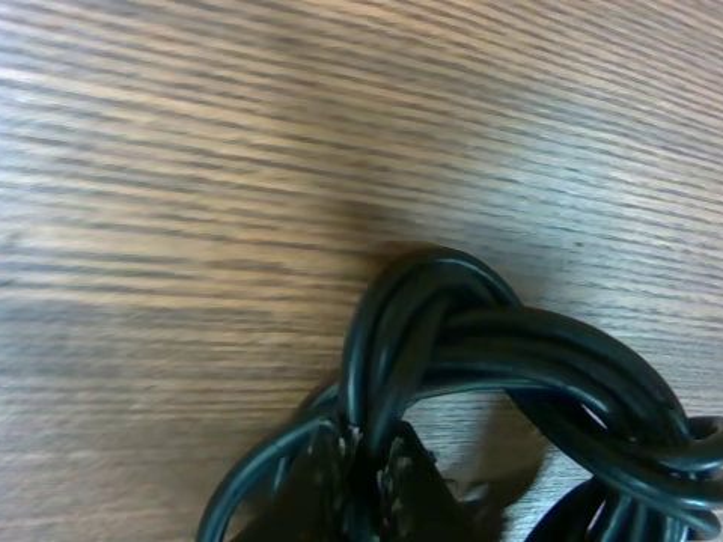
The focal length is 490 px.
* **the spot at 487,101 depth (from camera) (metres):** 0.108
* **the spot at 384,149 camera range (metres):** 0.103
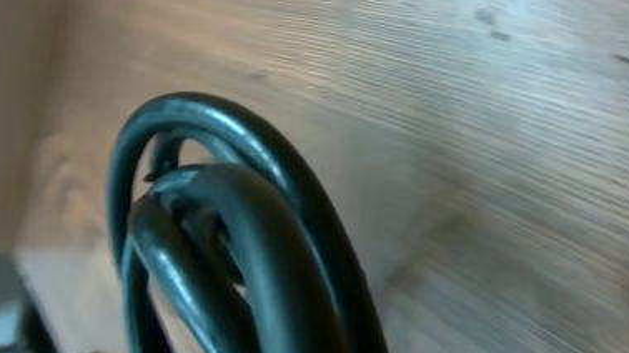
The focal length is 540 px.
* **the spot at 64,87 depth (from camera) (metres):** 0.815
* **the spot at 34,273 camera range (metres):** 0.841
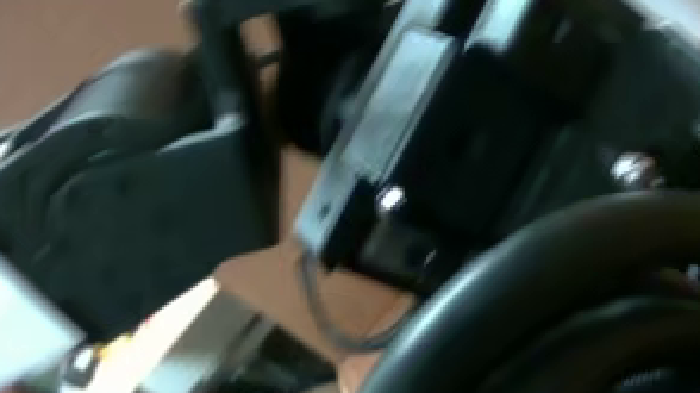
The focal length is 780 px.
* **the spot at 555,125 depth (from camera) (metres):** 0.129
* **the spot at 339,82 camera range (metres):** 0.201
